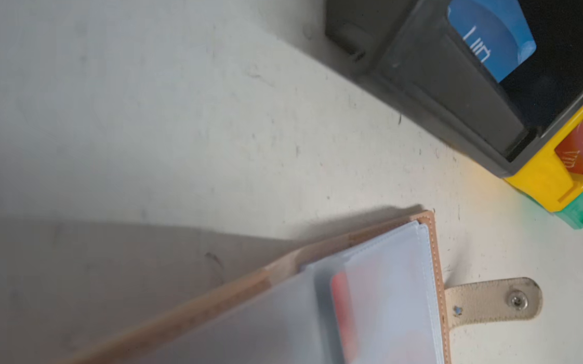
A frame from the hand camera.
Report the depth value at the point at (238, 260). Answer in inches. 3.8 inches
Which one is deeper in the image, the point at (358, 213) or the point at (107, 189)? the point at (358, 213)
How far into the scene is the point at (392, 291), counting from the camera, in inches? 5.1 inches
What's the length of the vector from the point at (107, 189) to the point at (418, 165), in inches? 4.9 inches
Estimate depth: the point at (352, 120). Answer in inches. 5.1 inches
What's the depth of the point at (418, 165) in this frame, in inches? 6.3 inches
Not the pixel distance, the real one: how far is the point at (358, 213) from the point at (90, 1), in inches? 3.3 inches
